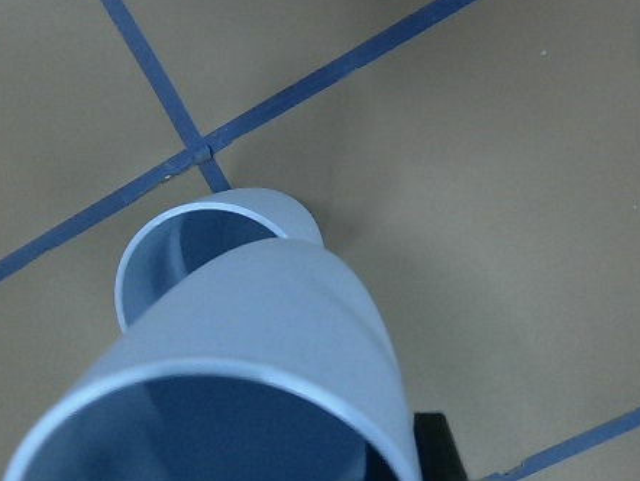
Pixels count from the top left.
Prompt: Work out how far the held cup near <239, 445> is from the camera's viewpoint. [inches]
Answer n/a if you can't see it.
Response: around 8.0 inches

